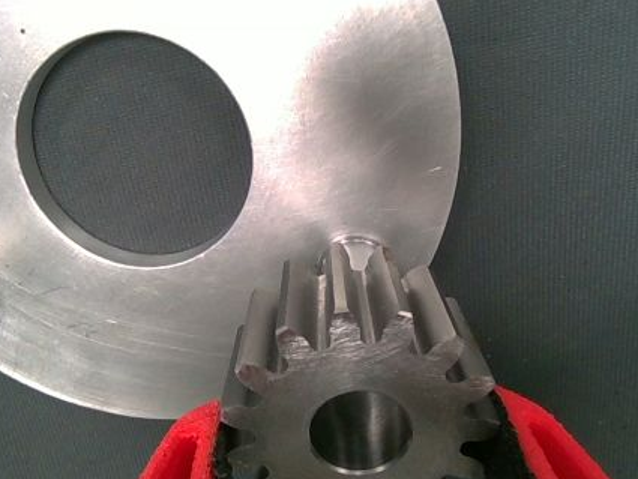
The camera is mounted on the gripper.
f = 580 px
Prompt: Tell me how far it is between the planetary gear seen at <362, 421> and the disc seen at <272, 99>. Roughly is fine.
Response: 7 centimeters

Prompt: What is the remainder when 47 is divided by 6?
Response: The remainder when 47 is divided by 6 is 5.

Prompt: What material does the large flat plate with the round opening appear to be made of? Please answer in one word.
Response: Metal

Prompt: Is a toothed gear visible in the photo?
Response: Yes, it is.

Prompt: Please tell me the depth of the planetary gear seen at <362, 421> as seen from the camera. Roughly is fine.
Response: 9 centimeters

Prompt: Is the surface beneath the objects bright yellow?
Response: No, the surface beneath the objects is dark grey.

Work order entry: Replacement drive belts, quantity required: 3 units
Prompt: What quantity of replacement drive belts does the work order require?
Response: The work order requires 3 units of replacement drive belts.

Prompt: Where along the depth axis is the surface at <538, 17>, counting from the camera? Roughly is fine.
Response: 12 centimeters

